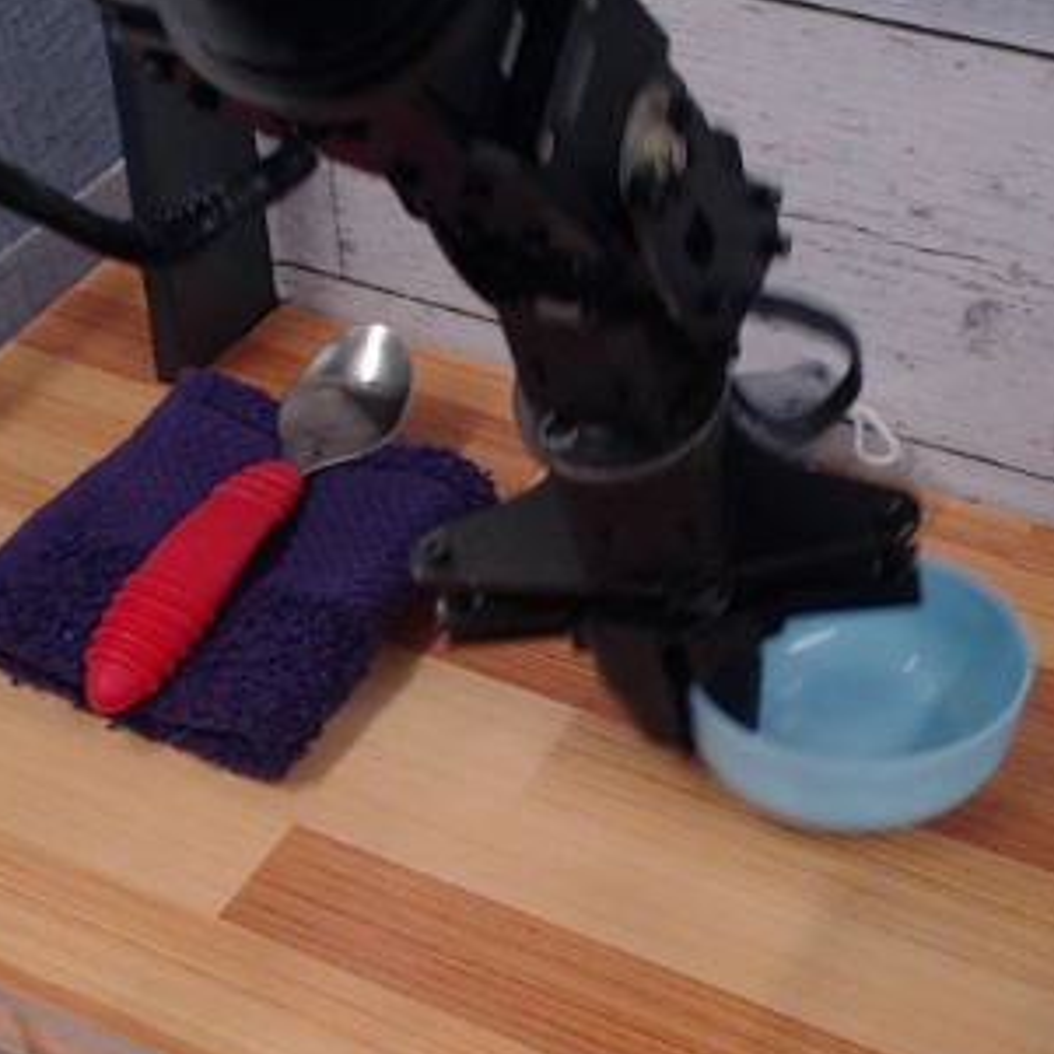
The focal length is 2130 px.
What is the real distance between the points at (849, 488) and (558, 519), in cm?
5.9
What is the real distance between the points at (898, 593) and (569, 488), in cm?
8.1
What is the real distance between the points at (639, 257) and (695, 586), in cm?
9.7
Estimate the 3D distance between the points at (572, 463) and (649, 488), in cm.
2.1
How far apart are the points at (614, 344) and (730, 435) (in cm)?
8.0
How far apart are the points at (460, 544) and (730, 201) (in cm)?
10.7
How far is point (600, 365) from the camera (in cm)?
36.6
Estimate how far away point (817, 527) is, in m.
0.420
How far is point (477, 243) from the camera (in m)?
0.365
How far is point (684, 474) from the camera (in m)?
0.394
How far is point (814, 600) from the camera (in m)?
0.441
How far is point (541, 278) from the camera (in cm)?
36.0
